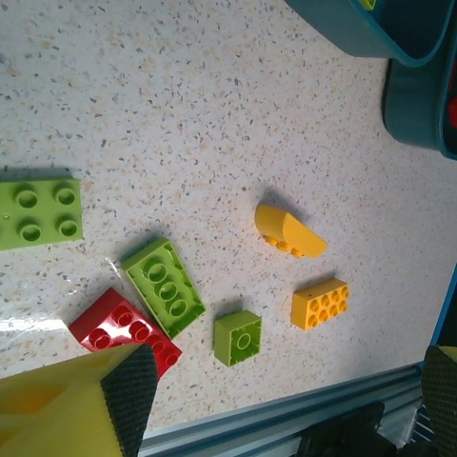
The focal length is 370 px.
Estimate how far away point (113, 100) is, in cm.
19.6
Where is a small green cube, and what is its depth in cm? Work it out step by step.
Pixel: (237, 337)
Edge pixels: (237, 311), (237, 364)
Span in pixels = 364 − 311 = 53 px
Real span ≈ 3.9 cm
Distance from the camera = focal length × real span ÷ span in pixels = 370 × 3.9 ÷ 53 = 27.2 cm
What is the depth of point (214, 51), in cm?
23.0
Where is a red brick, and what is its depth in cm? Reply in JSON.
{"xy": [125, 333], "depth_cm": 21.1}
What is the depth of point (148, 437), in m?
0.272
